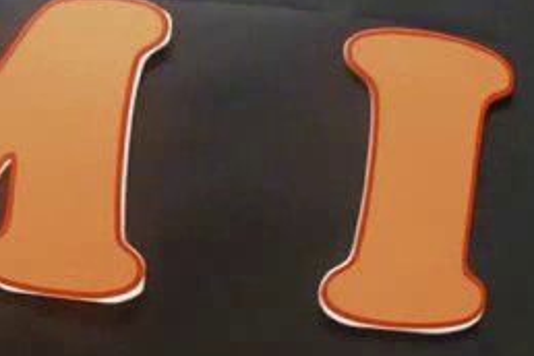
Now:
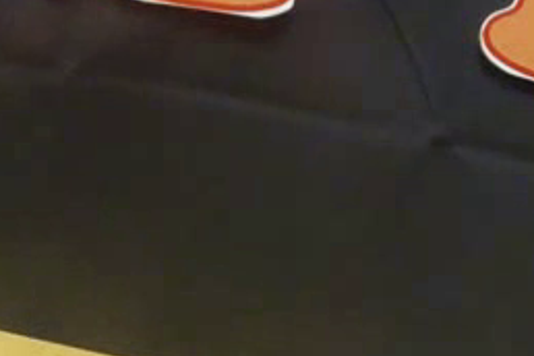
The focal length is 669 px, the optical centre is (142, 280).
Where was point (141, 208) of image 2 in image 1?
out of view
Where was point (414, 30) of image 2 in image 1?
[256, 296]
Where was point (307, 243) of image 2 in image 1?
out of view
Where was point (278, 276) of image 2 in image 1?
out of view
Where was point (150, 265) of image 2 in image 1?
out of view
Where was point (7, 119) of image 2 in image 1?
out of view
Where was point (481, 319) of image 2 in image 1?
out of view
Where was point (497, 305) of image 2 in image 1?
out of view
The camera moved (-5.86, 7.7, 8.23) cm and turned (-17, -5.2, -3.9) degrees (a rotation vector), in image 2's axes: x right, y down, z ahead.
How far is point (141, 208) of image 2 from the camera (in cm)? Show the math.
Match in image 1: out of view, so can't triangulate
Depth ≈ 58.5 cm
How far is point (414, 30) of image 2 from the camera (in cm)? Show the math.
Match in image 1: (256, 296)
Lens distortion: too large to triangulate
Depth ≈ 46.1 cm
